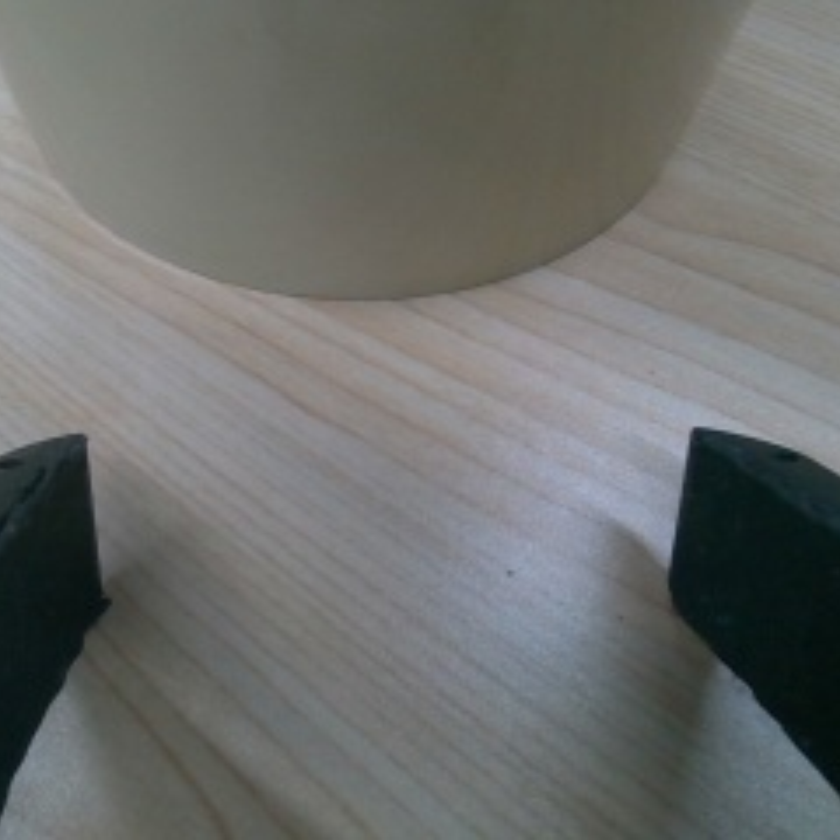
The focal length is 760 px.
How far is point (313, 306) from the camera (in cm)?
12.6
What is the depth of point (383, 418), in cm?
11.6
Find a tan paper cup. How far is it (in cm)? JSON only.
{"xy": [330, 148], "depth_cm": 10.0}
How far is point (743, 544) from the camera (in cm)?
7.8
